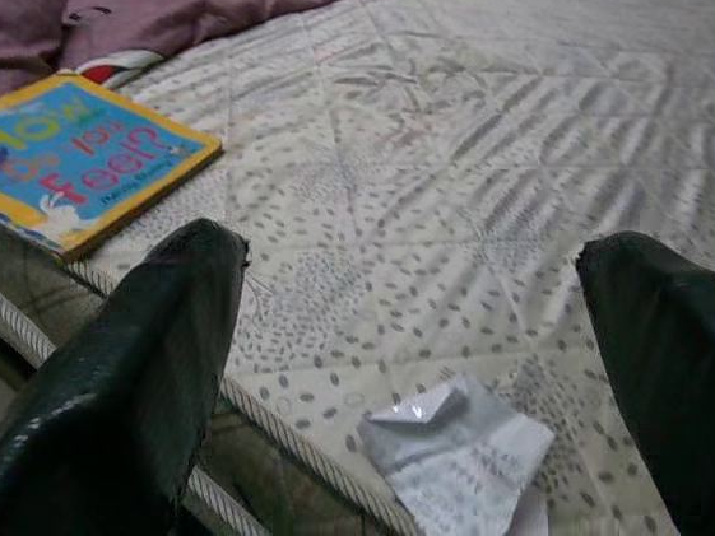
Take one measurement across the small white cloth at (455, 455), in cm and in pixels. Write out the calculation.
Physical size ≈ 9.1 cm
Edge pixels: (368, 455), (544, 455)
Size in pixels = 544 − 368 = 176 px
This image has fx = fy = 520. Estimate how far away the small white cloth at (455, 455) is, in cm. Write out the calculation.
Distance = focal length × physical size / size in pixels = 520 × 9.1 / 176 = 26.9 cm
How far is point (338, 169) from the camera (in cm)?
46.8
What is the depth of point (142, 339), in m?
0.061
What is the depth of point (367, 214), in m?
0.429
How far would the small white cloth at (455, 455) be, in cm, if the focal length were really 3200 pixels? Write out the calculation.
Distance = focal length × physical size / size in pixels = 3200 × 9.1 / 176 = 165.5 cm
